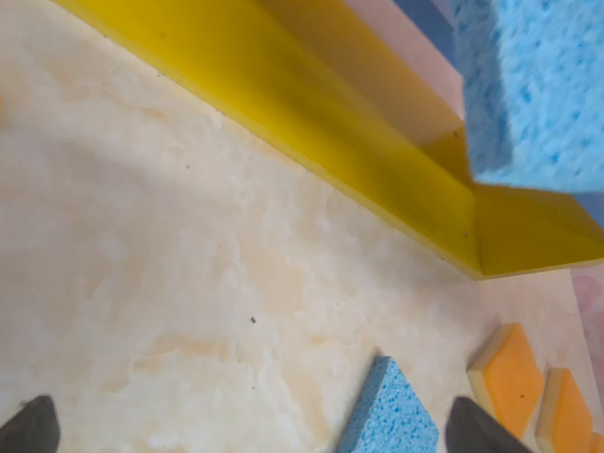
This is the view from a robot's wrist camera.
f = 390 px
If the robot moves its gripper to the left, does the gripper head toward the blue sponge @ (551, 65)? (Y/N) N
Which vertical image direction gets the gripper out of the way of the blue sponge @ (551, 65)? down
